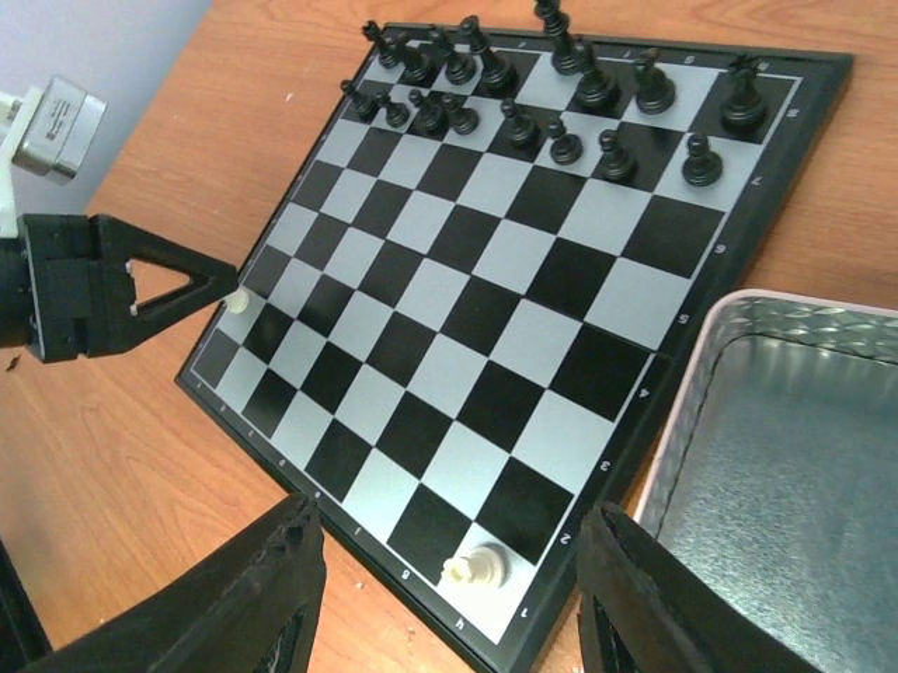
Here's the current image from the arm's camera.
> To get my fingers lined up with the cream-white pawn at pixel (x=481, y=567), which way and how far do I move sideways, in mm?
For the cream-white pawn at pixel (x=481, y=567): 10mm to the right.
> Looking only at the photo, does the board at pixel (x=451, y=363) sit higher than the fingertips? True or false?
True.
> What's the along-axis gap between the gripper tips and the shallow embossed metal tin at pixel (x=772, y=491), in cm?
7.5cm along the approach axis.
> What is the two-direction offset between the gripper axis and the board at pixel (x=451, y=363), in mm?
The in-plane displacement from the gripper axis to the board at pixel (x=451, y=363) amounts to 2mm to the left and 59mm down.
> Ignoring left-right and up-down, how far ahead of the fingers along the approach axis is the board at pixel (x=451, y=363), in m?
0.152m more.
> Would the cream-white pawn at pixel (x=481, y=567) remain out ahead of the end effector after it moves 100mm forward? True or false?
False.
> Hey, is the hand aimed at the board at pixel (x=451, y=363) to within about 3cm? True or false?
False.
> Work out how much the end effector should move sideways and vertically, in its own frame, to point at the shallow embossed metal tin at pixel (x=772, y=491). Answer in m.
In the gripper's own frame, pointing the fingers straight at the shallow embossed metal tin at pixel (x=772, y=491) calls for a shift of 0.111m to the right and 0.064m down.
